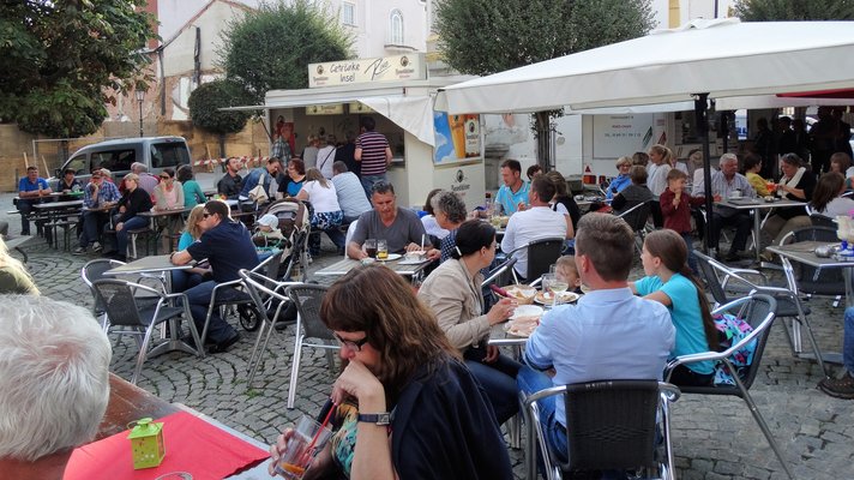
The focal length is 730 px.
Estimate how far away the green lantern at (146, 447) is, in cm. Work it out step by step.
Endpoints: (145, 417), (145, 469)
Real size ≈ 16.7 cm
Size in pixels = 469 − 417 = 52 px
Depth = focal length × real size ÷ size in pixels = 730 × 16.7 ÷ 52 = 234.4 cm
